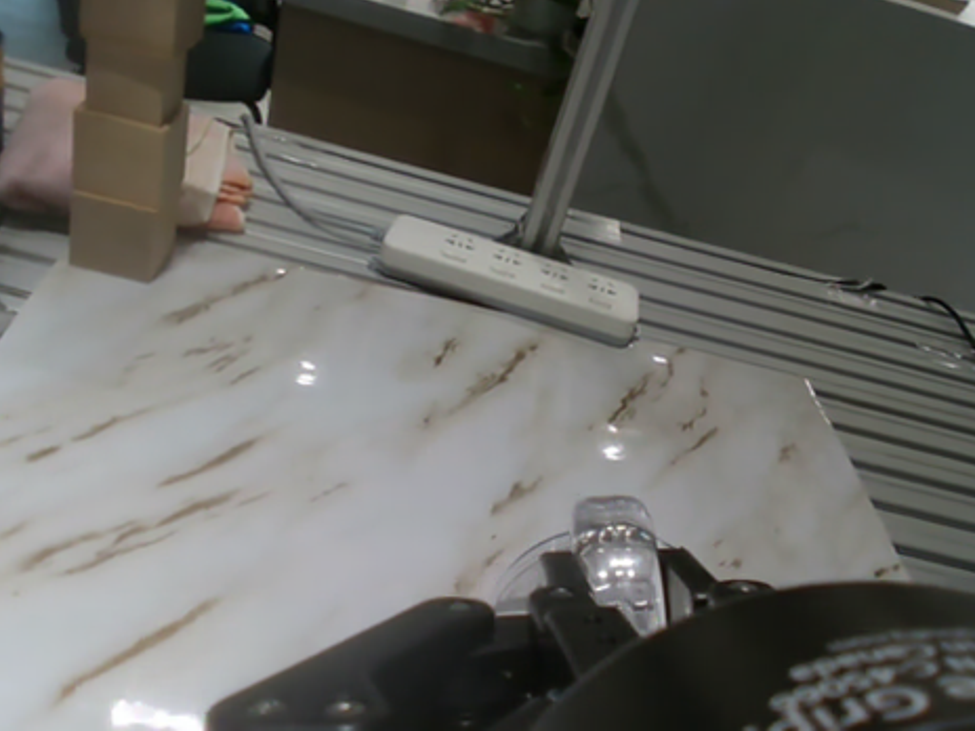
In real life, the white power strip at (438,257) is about 22.1 cm long.
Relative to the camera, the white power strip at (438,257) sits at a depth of 78.4 cm.
